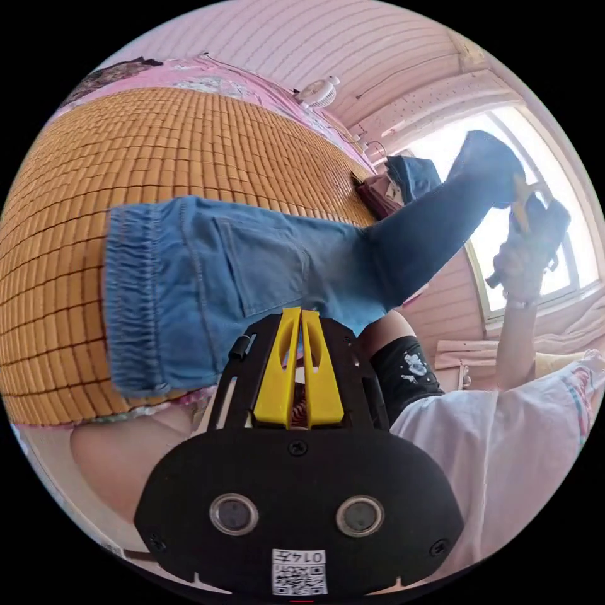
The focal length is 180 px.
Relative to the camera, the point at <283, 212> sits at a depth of 34 centimetres.
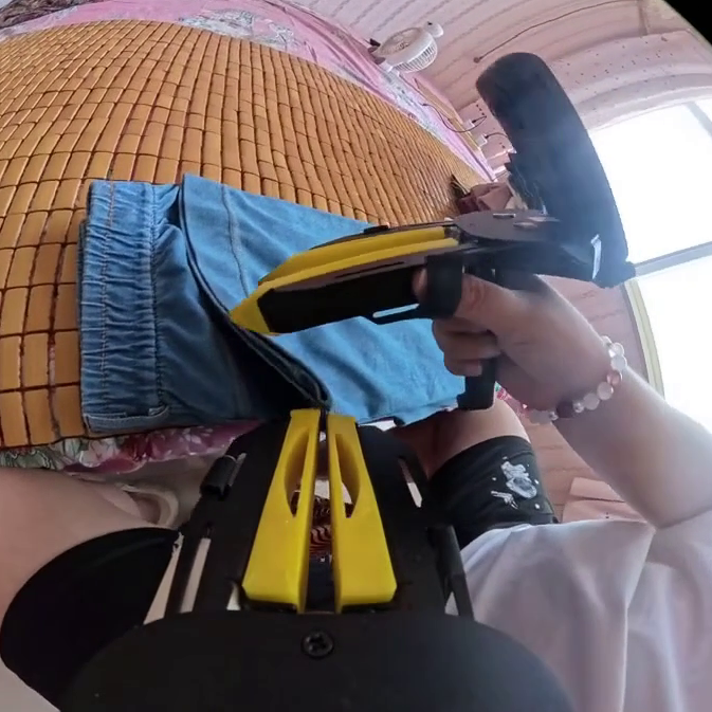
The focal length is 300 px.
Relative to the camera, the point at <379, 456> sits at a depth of 9 centimetres.
